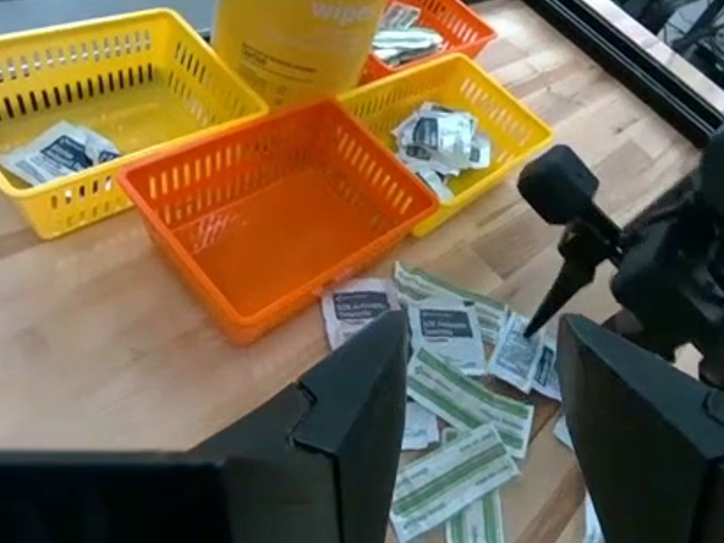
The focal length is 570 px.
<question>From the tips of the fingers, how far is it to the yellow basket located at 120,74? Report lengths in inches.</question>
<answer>15 inches.</answer>
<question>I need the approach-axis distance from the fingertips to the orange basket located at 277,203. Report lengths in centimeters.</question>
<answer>Approx. 28 centimeters.</answer>
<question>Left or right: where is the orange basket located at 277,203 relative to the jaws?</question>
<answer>It's left for the orange basket located at 277,203.</answer>
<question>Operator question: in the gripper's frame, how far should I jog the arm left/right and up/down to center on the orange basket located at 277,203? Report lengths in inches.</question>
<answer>You'd move 4 inches left and 2 inches down.</answer>
